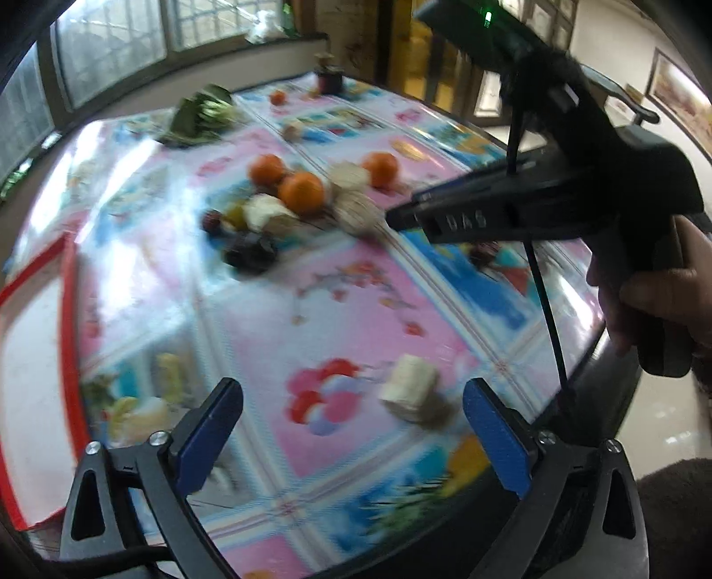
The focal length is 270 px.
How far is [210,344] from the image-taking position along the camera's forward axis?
15.6 cm

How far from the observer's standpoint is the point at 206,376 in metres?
0.14

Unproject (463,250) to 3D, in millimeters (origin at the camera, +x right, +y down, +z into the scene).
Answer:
(87, -39, 201)

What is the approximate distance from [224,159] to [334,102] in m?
0.24

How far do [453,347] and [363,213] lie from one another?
117 mm

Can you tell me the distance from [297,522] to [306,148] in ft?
1.14

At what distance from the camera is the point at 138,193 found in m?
0.26

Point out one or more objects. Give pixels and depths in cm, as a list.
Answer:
- lone pale chunk (410, 394): 12.3 cm

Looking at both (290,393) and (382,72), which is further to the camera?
(382,72)

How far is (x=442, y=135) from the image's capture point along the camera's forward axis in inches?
12.47

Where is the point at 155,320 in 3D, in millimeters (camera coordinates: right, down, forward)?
(-145, 14, 164)

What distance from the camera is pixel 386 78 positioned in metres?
1.11

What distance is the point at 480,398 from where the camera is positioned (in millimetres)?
95

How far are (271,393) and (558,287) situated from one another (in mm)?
230

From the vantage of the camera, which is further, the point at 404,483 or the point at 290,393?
the point at 290,393

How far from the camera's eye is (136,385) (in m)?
0.14

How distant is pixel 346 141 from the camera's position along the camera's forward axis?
29.7 centimetres
